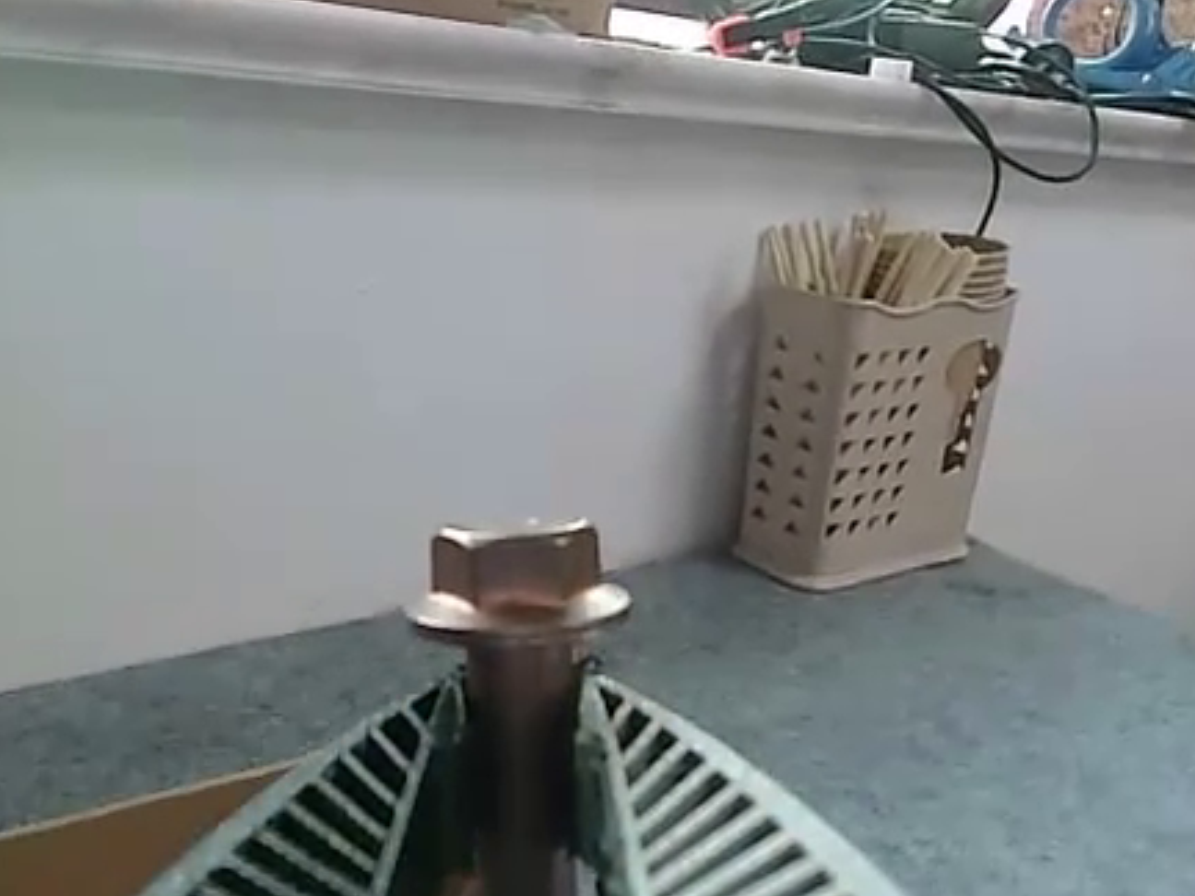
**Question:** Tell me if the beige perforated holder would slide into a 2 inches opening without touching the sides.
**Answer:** nope

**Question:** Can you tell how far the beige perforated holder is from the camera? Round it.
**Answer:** 24 inches

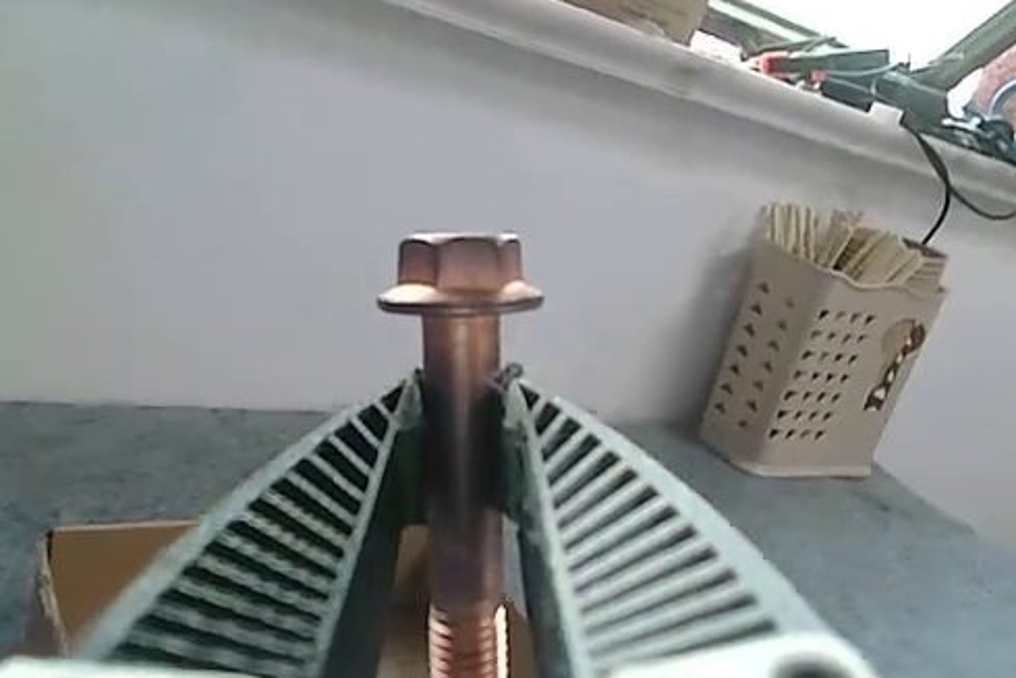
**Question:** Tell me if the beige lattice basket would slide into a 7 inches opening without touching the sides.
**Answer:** yep

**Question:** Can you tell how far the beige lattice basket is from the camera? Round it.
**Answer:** 24 inches

